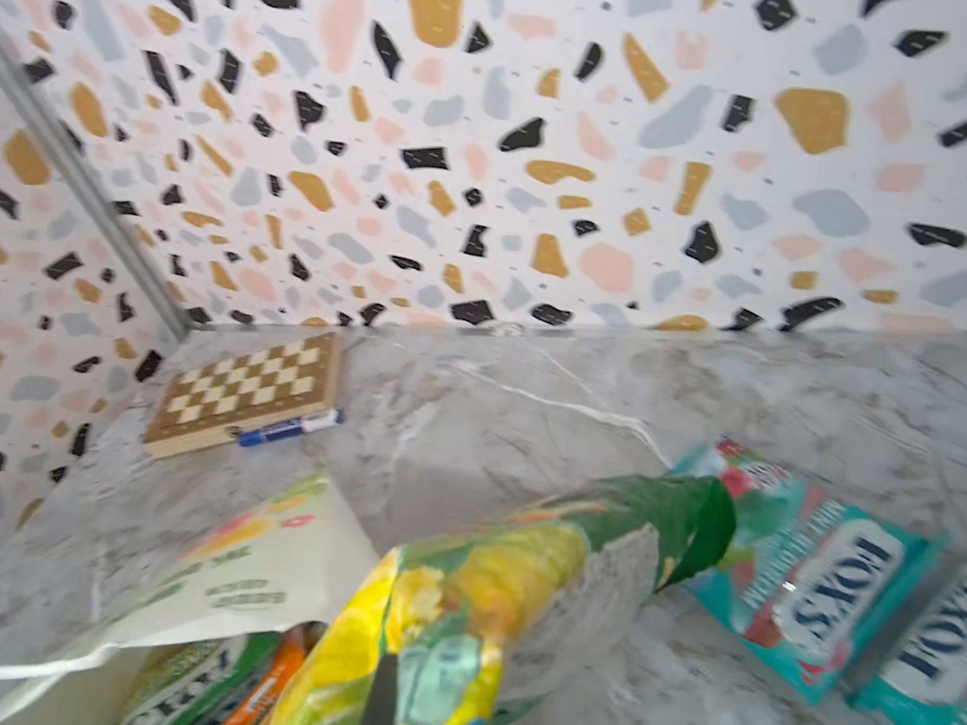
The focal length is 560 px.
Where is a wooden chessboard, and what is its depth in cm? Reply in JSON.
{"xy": [242, 394], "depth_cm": 68.6}
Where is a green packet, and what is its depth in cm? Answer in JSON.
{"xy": [192, 676], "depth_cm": 35.1}
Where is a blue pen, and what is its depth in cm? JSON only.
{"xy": [319, 421], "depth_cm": 63.1}
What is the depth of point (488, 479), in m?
0.520
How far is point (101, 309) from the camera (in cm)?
85.0
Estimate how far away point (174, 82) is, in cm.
65.2
